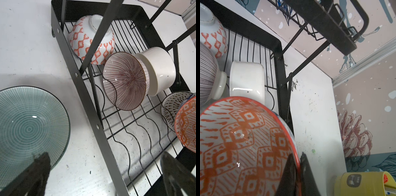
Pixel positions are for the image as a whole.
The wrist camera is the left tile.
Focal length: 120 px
what sideways move puts the gripper in line with the teal bowl at 14,131? In centimetres, please.
=> 13.7 centimeters to the left
How much reach is still needed along the approach axis to get level with the dotted bowl at 170,106? In centimetres, please.
=> 21.3 centimeters
sideways and vertical correction to aim the gripper at the white bowl at 161,71? In centimetres, please.
=> 12.1 centimeters to the right / 1.5 centimeters up
